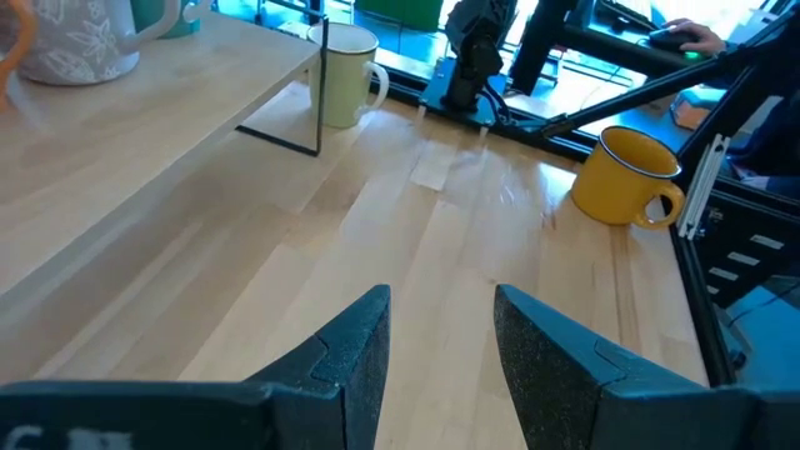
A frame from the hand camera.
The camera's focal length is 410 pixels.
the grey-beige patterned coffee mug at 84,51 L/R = left
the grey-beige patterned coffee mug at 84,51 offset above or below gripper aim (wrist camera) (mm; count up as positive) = +78
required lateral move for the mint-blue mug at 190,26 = left
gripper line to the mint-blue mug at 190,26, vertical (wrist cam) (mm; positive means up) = +110
